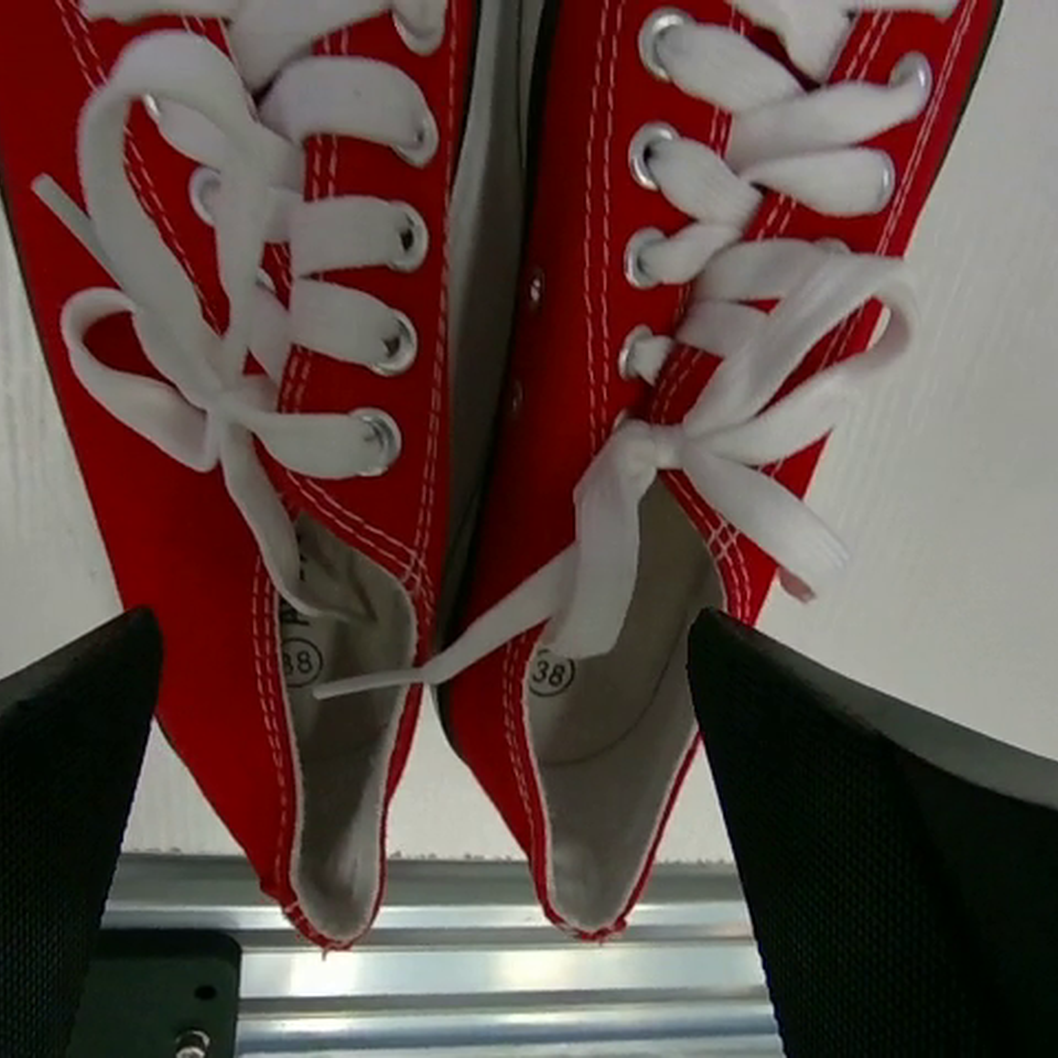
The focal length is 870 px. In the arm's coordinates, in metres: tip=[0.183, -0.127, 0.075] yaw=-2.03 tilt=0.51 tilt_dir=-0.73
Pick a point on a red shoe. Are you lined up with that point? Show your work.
Red shoe: pixel (228, 186)
Where the gripper would land: (423, 639)
Error right in the picture ≈ -0.027 m
Error up in the picture ≈ 0.073 m
Picture right, in the arm's axes = (cos(yaw), sin(yaw)) = (cos(-2.03), sin(-2.03)) = (-0.443, -0.896)
Picture up, in the arm's axes = (-sin(yaw), cos(yaw)) = (0.896, -0.443)
Move = error right × picture right + error up × picture up = -0.027 × (-0.443, -0.896) + 0.073 × (0.896, -0.443) = (0.077, -0.008) m
Target = tip + move = (0.183, -0.127) + (0.077, -0.008) = (0.260, -0.135) m
Distance to move = √(0.077² + (-0.008)²) = 0.077 m
Lined up (within 0.02 m)? 0.077 ≥ 0.02, so no
